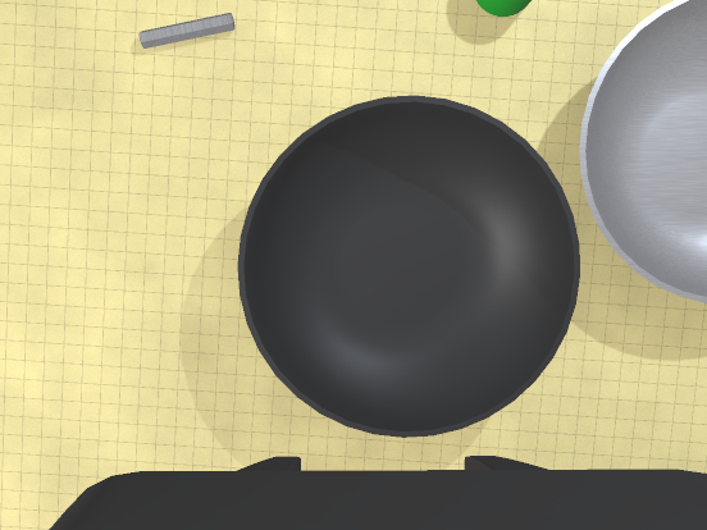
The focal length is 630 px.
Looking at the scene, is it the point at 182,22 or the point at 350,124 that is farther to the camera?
the point at 182,22

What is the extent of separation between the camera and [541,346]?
31.2 cm

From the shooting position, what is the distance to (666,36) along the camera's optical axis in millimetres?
321

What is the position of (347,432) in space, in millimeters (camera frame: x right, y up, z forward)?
(-3, -93, 346)

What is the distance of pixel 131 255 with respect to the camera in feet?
1.105

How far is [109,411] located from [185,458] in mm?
49

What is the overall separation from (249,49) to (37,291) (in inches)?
6.84

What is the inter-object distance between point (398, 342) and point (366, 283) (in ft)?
0.120

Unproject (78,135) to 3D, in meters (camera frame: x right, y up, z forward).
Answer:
(-0.147, 0.070, 0.332)

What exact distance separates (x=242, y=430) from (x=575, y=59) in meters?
0.270

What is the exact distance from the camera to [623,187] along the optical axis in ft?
1.109

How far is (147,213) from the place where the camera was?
0.336 meters

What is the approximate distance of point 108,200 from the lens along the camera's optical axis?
0.335 m

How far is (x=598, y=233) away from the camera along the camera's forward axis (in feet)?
1.131

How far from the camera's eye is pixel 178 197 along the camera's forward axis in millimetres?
336
